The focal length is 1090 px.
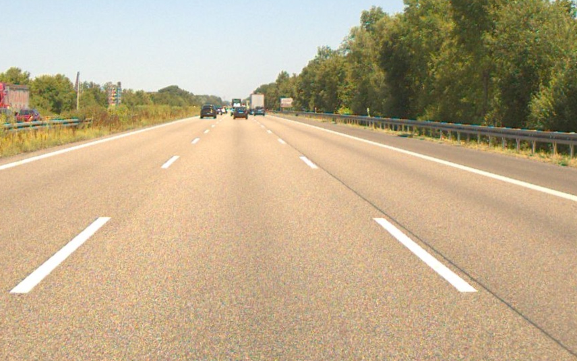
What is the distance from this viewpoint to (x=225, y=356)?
21.9 feet

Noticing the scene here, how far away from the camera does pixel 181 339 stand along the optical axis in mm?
7111

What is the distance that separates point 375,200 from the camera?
17.6 meters

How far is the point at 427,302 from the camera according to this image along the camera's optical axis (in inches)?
338

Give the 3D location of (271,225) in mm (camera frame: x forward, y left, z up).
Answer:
(13818, 214, -542)

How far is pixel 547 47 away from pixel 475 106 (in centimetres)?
2075

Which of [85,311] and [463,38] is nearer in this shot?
[85,311]

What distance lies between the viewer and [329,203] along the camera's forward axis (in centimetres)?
1711

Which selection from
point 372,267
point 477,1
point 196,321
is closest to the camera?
point 196,321

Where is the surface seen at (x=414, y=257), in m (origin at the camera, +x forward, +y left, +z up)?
(11.06, -1.26, -0.73)

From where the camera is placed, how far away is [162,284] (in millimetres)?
9232

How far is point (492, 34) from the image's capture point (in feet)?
175

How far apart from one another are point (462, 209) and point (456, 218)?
1.23m

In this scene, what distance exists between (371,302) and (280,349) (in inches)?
71.1

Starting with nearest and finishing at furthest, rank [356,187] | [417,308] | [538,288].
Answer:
[417,308], [538,288], [356,187]

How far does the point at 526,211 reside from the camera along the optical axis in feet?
52.4

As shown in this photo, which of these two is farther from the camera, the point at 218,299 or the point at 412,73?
the point at 412,73

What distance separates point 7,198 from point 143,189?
102 inches

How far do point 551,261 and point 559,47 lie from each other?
32.5m

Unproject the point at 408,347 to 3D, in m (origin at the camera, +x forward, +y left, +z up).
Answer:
(7.10, -0.77, -1.02)

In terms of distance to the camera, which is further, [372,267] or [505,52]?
[505,52]

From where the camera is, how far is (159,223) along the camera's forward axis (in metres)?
14.2

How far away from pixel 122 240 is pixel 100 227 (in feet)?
3.85
